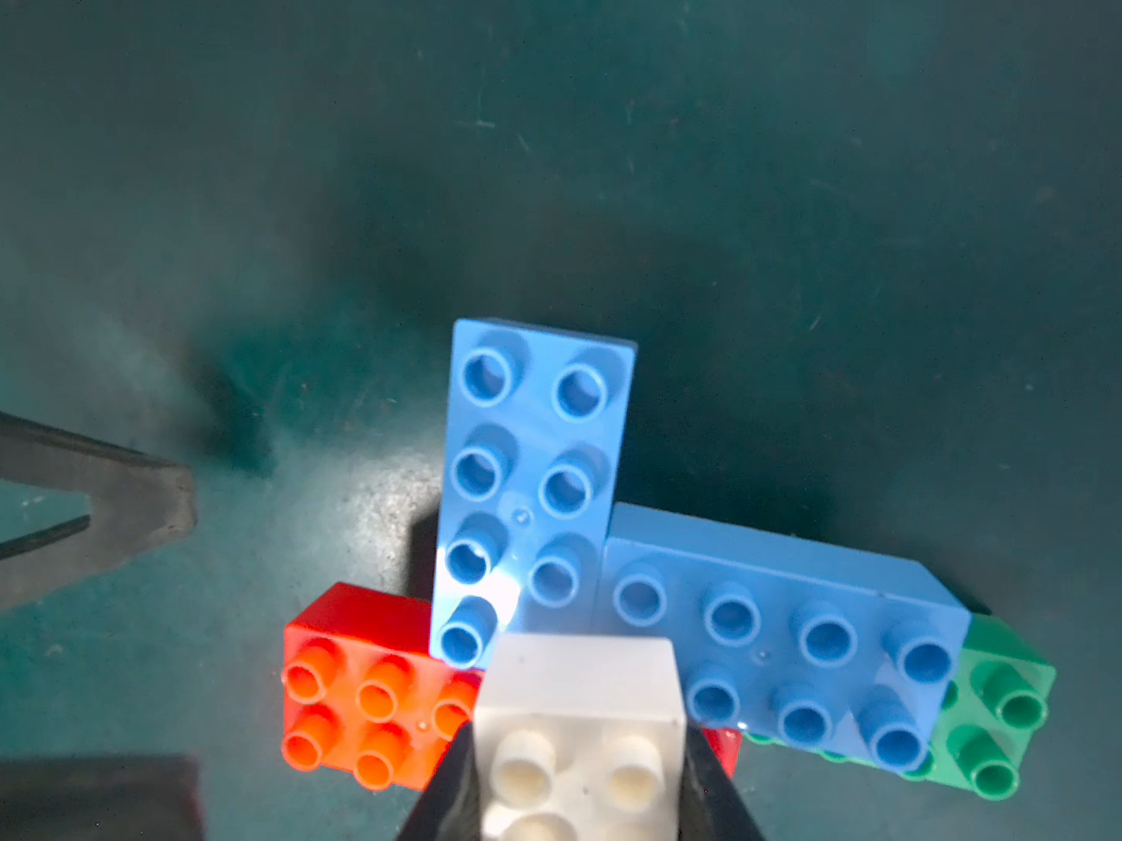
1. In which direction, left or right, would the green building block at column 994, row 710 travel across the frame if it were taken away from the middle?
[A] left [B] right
[B]
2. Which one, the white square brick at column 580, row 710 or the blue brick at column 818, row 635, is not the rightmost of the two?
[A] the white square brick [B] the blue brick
[A]
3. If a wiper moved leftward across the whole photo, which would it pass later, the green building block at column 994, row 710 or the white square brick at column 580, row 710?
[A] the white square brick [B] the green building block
[A]
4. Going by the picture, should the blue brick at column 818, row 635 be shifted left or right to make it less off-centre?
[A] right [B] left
[B]
